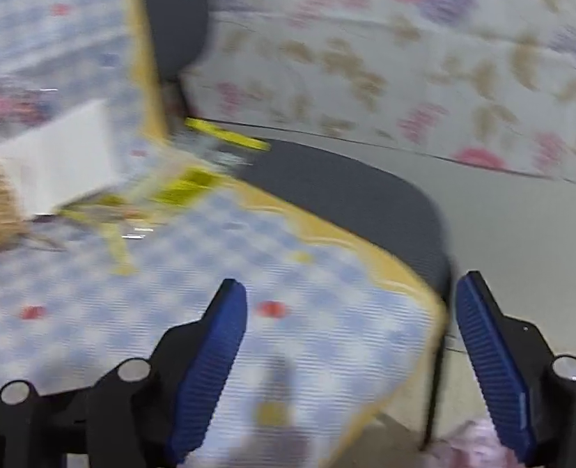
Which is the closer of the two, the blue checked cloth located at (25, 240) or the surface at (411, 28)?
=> Pretty sure it's the blue checked cloth located at (25, 240).
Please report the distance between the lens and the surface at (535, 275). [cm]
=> About 63.2 cm from the camera.
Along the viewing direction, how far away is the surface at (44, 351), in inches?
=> Roughly 9.5 in.
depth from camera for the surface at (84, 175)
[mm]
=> About 360 mm from the camera.
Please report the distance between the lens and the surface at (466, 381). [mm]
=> Somewhere near 739 mm.
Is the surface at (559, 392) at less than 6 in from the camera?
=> Yes.
